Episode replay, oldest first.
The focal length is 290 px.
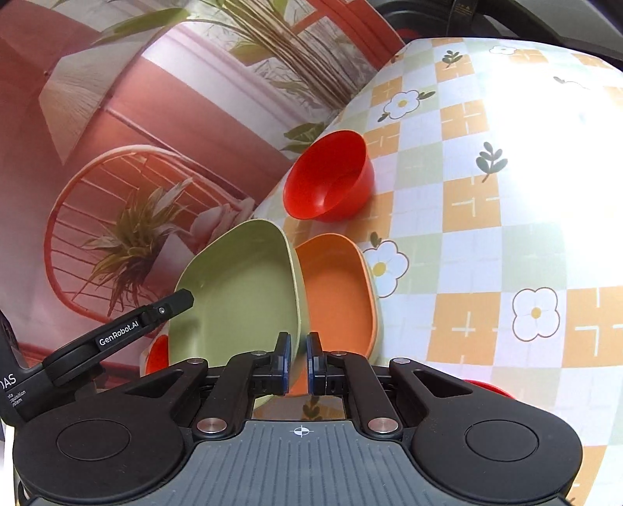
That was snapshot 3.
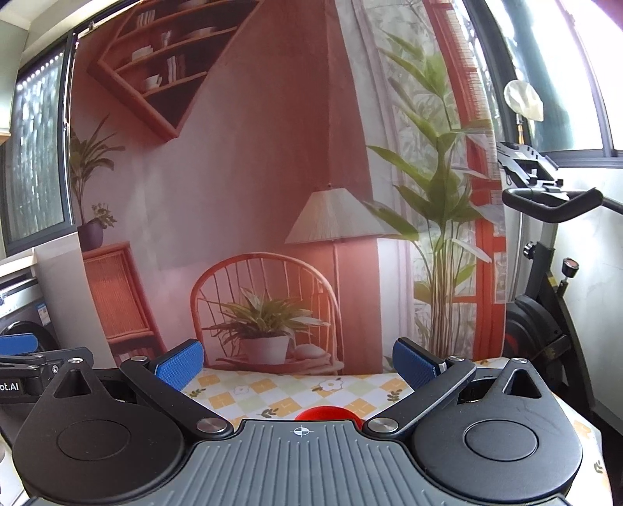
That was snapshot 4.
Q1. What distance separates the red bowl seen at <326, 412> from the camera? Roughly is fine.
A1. Around 47 centimeters.

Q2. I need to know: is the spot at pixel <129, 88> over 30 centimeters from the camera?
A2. yes

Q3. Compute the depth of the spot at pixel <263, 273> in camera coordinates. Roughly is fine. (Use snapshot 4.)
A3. About 76 centimeters.

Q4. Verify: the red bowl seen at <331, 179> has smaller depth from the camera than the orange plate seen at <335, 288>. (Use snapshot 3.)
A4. no

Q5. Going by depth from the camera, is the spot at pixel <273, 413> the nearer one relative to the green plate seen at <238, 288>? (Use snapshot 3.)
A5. no

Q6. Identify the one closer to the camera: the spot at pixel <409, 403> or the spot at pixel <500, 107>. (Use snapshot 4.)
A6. The spot at pixel <409, 403> is closer to the camera.

